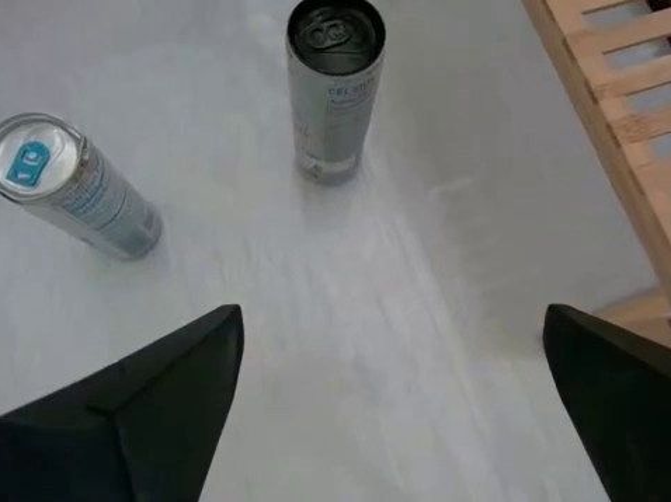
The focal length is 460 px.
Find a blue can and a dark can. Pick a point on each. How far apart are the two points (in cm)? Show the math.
Blue can: at (70, 184), depth: about 24.6 cm
Dark can: at (331, 87), depth: about 25.9 cm
Difference in the image plane: about 15.3 cm
Depth difference = 25.9 - 24.6 = 1.3 cm
Distance = sqrt(difference in the image plane^2 + depth difference^2) = sqrt(15.3^2 + 1.3^2) = 15.4 cm
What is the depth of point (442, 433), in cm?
35.5
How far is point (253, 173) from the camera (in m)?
0.393
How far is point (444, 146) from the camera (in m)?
0.413
